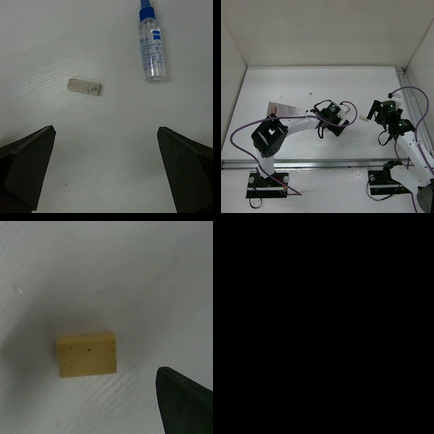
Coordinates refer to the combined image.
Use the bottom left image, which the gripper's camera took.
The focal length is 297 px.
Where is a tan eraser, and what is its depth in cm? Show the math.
Position in the image: (86, 354)
Opposite edges: (56, 357), (116, 352)
Size in pixels = √((116 − 56)² + (357 − 352)²) = 60 px
Actual size ≈ 3.2 cm
Distance from the camera = focal length × actual size ÷ size in pixels = 297 × 3.2 ÷ 60 = 15.8 cm
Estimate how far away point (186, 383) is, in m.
0.116
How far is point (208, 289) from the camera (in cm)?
16.5
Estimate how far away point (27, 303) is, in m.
0.161
